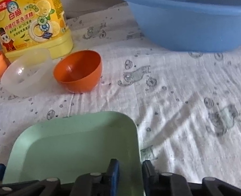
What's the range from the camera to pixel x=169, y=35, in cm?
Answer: That's 27.4cm.
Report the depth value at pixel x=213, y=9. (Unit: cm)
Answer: Around 19.3cm.
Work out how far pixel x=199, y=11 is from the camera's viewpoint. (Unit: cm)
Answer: Depth: 20.1cm.
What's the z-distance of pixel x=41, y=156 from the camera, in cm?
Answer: The depth is 18.1cm.
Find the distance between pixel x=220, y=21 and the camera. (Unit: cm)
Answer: It's 21.6cm away.
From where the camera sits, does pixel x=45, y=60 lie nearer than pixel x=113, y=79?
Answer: no
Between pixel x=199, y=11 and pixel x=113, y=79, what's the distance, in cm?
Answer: approx 14.3cm
